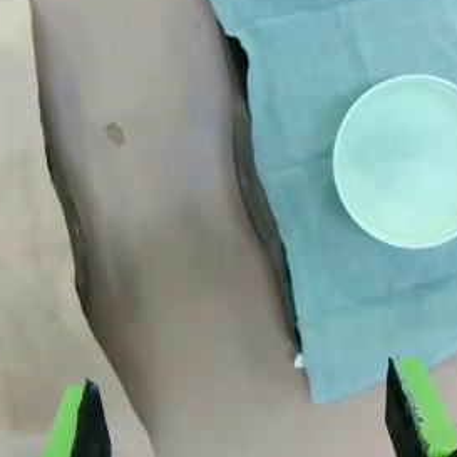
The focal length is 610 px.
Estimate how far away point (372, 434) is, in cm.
44.9
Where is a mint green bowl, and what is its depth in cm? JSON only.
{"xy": [412, 146], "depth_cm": 39.3}
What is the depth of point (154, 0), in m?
0.43
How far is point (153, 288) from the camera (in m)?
0.44
